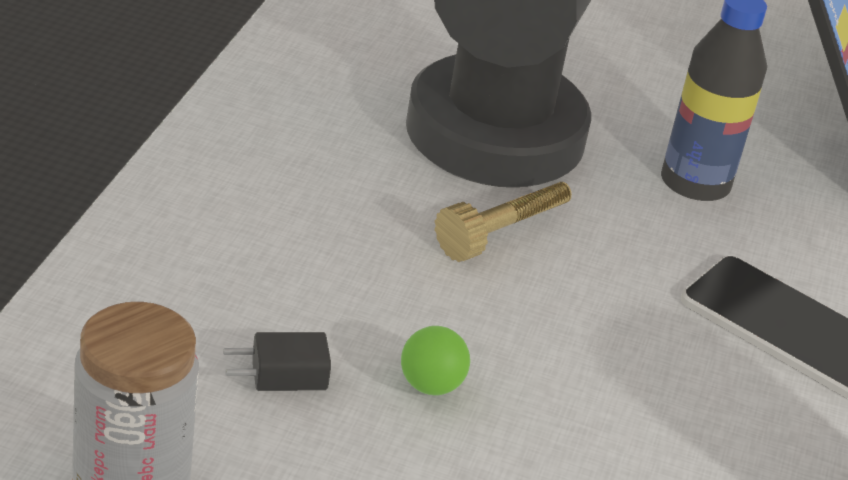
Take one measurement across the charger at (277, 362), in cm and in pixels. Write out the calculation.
Real size ≈ 3.6 cm
Edges: (277, 332), (277, 390)
Size in the image = 390 - 332 = 58 px
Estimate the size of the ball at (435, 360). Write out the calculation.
Real size ≈ 4.1 cm
Edges: (435, 326), (435, 394)
Size in the image = 394 - 326 = 68 px
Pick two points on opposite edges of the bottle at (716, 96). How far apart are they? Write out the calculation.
Real size ≈ 5.3 cm
Edges: (683, 87), (755, 107)
Size in the image = √((755 - 683)² + (107 - 87)²) = 75 px
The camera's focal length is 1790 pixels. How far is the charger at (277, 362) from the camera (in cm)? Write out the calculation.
Depth = focal length × real size / size in the image = 1790 × 3.6 / 58 = 111.1 cm
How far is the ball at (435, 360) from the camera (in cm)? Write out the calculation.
Depth = focal length × real size / size in the image = 1790 × 4.1 / 68 = 107.9 cm
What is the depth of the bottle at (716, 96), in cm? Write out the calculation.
Depth = focal length × real size / size in the image = 1790 × 5.3 / 75 = 126.5 cm
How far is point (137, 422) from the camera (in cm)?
93.6
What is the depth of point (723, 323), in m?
1.194
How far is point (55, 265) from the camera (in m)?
1.156
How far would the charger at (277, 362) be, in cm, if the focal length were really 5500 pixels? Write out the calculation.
Depth = focal length × real size / size in the image = 5500 × 3.6 / 58 = 341.4 cm
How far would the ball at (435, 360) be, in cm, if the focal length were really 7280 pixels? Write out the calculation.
Depth = focal length × real size / size in the image = 7280 × 4.1 / 68 = 438.9 cm
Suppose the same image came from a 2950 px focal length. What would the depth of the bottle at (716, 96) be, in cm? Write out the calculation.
Depth = focal length × real size / size in the image = 2950 × 5.3 / 75 = 208.5 cm
